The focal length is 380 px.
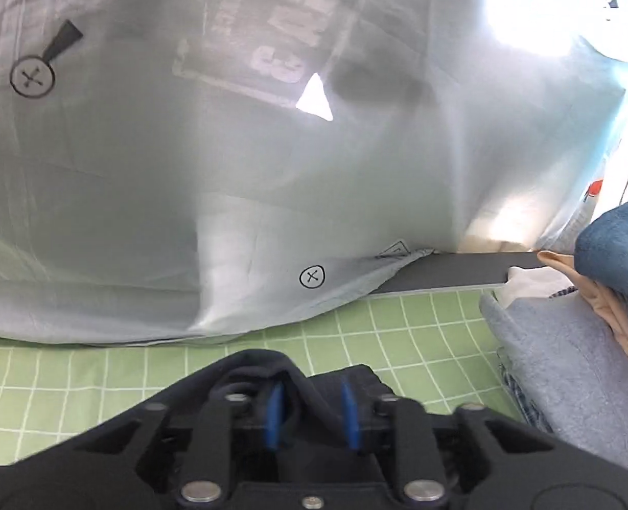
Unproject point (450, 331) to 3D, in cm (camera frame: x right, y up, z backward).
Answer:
(16.1, -8.8, -42.1)

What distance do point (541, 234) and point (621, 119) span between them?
0.210 m

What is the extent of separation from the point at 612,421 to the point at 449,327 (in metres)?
0.230

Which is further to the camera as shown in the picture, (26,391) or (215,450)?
(26,391)

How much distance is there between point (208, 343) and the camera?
361mm

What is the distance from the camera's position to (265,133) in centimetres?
23.7

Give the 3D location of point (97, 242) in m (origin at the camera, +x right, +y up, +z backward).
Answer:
(-0.174, 0.013, -0.271)

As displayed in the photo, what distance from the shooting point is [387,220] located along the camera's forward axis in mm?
368

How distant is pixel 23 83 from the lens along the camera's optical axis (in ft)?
0.499

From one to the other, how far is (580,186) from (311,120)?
0.408 meters

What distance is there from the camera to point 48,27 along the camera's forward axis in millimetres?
136

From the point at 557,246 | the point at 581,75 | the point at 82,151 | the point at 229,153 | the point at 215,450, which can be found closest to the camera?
the point at 215,450

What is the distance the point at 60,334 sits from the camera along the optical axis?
0.311m

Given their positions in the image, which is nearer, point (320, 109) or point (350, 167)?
point (320, 109)

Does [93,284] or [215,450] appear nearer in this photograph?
[215,450]

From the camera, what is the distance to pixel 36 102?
6.49 inches

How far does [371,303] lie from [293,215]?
0.158 meters

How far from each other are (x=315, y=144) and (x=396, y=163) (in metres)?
0.073

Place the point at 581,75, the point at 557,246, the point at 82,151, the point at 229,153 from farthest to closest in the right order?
1. the point at 557,246
2. the point at 581,75
3. the point at 229,153
4. the point at 82,151

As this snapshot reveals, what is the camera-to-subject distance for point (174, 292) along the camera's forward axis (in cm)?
33.4

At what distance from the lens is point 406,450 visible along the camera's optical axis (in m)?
0.067

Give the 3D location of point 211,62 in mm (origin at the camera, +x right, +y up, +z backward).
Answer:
(-55, 106, -183)

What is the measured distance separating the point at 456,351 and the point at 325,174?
9.98 inches
